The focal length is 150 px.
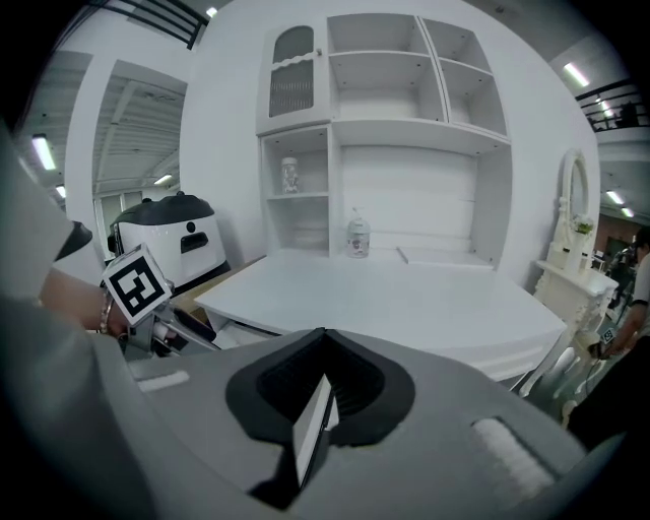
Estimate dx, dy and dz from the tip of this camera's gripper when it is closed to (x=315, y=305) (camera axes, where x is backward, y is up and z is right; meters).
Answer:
(-0.217, -0.055, -0.014)

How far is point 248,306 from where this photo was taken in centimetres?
31.4

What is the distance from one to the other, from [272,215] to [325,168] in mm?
343

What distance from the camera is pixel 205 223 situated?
677mm

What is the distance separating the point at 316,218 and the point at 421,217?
0.517 metres

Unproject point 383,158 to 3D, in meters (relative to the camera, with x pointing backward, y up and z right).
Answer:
(-0.604, 0.438, 0.265)

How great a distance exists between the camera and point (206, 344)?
16.2 centimetres

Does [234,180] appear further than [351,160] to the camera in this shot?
Yes

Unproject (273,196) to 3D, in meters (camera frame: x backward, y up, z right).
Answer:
(-0.550, 0.226, -0.197)

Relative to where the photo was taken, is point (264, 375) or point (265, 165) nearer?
point (264, 375)

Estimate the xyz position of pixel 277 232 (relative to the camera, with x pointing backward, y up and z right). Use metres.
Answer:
(-0.665, 0.105, -0.212)

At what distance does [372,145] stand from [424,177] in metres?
0.276

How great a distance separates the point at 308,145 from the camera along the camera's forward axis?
58.3 cm

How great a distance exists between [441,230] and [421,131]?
17.64 inches

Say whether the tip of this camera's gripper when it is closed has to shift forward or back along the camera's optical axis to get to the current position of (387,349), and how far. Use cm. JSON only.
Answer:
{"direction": "back", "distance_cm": 3.2}

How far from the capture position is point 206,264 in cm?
68.7

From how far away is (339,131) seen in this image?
0.475m

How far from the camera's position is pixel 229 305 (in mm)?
313

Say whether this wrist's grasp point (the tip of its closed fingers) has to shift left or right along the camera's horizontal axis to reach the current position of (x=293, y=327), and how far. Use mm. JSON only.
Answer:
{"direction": "left", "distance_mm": 51}

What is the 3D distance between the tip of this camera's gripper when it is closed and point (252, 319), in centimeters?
23.0

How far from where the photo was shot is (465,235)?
600 millimetres

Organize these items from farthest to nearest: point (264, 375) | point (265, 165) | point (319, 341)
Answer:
point (265, 165) > point (319, 341) > point (264, 375)

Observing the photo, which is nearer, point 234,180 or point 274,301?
point 274,301

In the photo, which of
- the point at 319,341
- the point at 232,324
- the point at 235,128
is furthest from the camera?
the point at 235,128

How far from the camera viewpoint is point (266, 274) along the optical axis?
46.7cm

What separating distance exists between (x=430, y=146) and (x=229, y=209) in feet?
3.867

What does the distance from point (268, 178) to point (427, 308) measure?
2.193 ft
